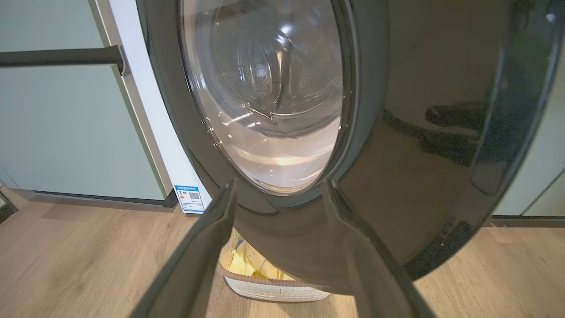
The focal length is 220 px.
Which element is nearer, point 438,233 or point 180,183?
point 438,233

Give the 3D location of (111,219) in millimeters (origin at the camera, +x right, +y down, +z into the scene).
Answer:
(-559, 217, 710)

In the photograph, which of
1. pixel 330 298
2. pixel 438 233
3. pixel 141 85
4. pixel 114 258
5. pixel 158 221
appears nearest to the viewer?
pixel 438 233

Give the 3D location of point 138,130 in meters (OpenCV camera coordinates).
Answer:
(-0.330, -0.055, 0.502)

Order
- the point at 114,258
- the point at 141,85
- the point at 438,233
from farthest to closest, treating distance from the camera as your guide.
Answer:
the point at 114,258
the point at 141,85
the point at 438,233

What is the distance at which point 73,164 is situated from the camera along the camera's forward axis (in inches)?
22.75

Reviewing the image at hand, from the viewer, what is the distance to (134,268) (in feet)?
1.892

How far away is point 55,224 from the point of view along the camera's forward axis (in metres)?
0.693

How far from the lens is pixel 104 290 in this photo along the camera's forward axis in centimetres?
53.0

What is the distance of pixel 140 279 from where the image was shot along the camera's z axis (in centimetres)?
55.4

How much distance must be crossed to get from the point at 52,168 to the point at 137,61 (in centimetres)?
47.8

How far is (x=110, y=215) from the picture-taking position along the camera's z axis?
72.2 centimetres

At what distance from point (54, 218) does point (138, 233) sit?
34.5 centimetres

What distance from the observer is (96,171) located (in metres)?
0.591

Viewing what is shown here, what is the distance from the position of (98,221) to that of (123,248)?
0.172m

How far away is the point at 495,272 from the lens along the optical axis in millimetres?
561

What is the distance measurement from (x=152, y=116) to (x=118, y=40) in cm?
15.4

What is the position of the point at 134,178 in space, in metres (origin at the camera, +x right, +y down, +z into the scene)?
(-0.403, 0.068, 0.598)

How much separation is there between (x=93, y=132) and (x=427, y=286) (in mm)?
904

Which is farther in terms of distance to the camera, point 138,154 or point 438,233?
point 138,154

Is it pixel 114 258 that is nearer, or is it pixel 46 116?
pixel 46 116

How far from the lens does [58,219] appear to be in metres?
0.710

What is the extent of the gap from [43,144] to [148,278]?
0.448 m
